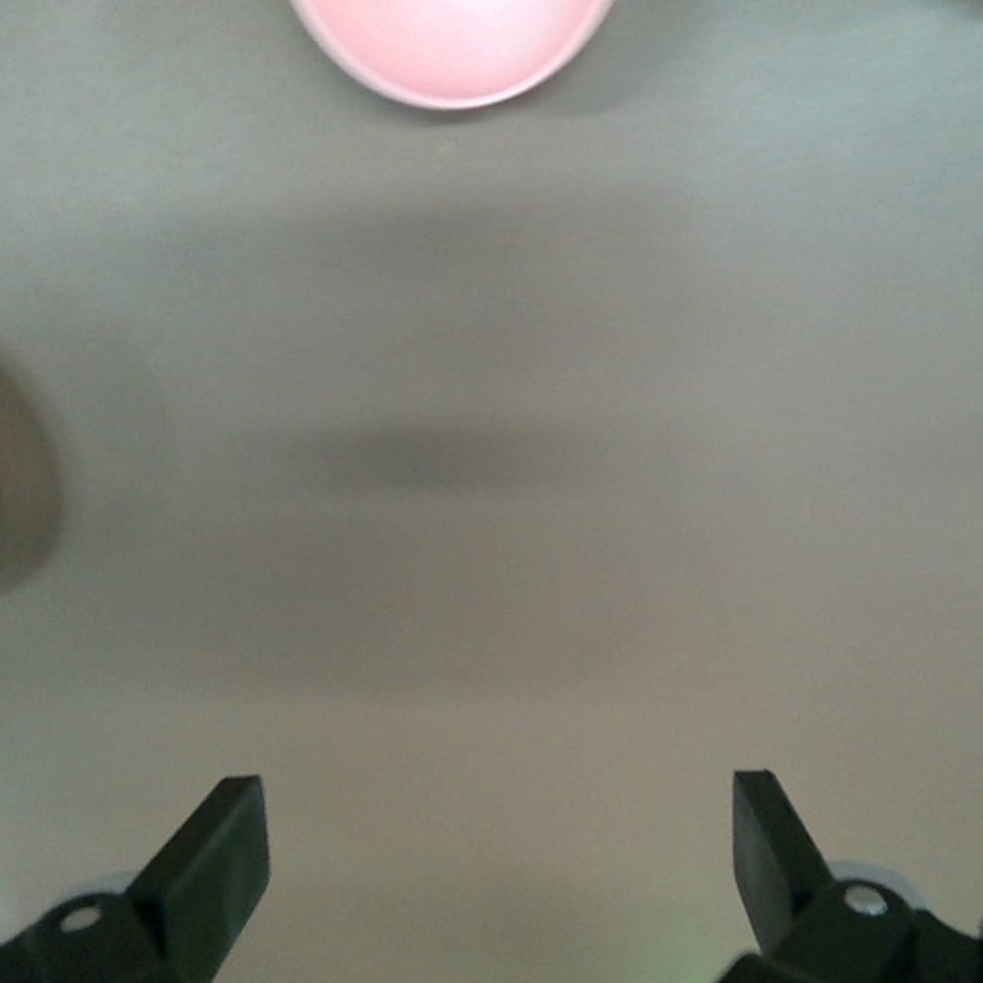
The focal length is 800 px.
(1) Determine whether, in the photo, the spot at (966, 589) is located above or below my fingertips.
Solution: above
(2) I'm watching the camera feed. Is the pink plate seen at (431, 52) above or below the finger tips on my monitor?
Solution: above
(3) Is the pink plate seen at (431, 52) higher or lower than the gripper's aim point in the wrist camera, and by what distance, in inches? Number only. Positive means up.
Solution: +9.1
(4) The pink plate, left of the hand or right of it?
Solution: left
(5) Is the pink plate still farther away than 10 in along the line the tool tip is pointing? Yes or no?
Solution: no
